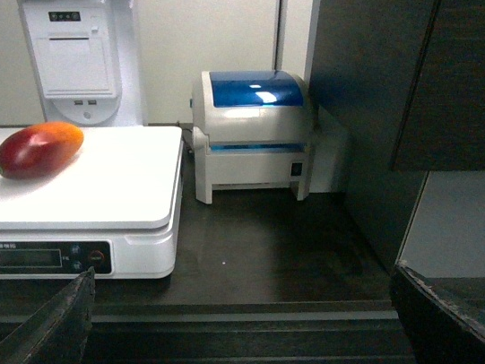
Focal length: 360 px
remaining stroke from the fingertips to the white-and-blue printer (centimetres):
40.4
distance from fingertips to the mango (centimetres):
37.2
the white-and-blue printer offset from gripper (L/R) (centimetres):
5.2 right
